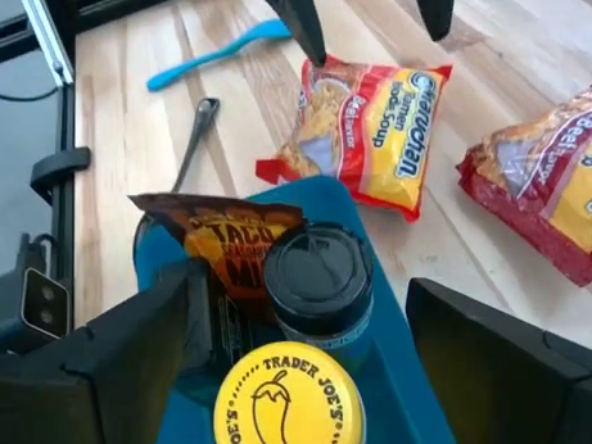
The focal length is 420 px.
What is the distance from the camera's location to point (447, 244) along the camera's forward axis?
0.28m

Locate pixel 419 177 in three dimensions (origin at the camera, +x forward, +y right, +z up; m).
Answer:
(0.281, 0.080, 0.029)

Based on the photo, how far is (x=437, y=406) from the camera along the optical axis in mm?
196

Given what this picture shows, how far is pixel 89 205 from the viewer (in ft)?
1.16

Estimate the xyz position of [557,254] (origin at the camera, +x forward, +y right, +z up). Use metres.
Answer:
(0.236, 0.141, -0.018)

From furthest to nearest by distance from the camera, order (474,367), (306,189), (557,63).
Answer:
(557,63) → (306,189) → (474,367)

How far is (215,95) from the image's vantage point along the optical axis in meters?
0.41

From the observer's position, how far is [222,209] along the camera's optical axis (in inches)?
7.11

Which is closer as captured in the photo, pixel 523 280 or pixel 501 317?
pixel 501 317

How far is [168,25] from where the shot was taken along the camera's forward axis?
1.653 ft

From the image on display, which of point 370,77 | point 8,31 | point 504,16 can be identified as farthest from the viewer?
point 8,31

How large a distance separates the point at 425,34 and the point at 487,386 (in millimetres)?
406

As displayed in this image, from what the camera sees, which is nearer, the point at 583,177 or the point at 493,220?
the point at 583,177

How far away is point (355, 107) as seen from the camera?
1.009 ft

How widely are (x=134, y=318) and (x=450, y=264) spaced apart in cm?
23.8

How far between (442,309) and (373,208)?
0.22m

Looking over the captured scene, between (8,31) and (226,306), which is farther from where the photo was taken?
(8,31)

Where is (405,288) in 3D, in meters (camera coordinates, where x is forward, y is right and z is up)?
(0.270, 0.068, -0.042)

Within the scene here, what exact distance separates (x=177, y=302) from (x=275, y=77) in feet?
1.16

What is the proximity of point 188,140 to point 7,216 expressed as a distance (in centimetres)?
159.9

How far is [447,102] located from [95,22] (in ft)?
1.51

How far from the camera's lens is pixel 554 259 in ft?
0.78

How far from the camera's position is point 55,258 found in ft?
1.06
